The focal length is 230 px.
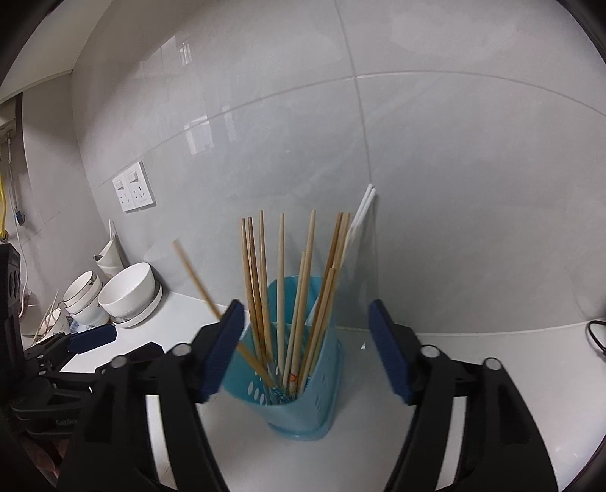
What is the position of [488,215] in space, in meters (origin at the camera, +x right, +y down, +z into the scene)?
(0.189, -0.032, 0.191)

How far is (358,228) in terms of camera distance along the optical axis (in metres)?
0.234

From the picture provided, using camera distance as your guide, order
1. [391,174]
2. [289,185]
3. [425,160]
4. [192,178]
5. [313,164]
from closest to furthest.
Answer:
[425,160], [391,174], [313,164], [289,185], [192,178]

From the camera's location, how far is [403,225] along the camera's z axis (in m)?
0.236

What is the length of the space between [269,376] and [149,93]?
439 mm

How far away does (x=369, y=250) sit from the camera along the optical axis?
0.879ft

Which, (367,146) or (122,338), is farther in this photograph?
(122,338)

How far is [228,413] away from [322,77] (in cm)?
42.0

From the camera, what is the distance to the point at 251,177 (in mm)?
273

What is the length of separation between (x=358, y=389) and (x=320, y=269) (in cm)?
17.1

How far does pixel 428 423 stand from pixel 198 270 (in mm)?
456

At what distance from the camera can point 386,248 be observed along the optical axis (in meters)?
0.258

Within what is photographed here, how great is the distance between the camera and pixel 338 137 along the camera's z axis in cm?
21.3

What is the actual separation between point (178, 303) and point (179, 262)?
0.396ft

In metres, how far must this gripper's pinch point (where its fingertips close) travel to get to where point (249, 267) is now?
0.124

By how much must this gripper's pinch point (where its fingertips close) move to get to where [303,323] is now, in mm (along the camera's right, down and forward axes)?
(-6, 38, 88)

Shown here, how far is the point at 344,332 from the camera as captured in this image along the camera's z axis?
34.9 cm

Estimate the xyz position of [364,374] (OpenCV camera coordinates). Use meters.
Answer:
(0.076, 0.174, 0.276)

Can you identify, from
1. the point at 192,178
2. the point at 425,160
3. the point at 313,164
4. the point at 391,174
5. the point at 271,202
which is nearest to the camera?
the point at 425,160

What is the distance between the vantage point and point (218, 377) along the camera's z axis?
0.244 feet

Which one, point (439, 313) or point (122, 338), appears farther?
point (122, 338)

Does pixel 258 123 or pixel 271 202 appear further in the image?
pixel 271 202

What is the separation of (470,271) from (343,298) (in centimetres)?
17.8

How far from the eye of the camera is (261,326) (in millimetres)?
226

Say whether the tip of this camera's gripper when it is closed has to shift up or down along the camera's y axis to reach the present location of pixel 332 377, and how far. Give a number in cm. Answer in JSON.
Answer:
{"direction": "down", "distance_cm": 12.1}

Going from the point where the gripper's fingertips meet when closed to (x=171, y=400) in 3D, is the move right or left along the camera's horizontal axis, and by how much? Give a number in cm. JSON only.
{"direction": "left", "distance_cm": 4.2}

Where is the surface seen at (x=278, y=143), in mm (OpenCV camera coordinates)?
(-33, -113, 237)
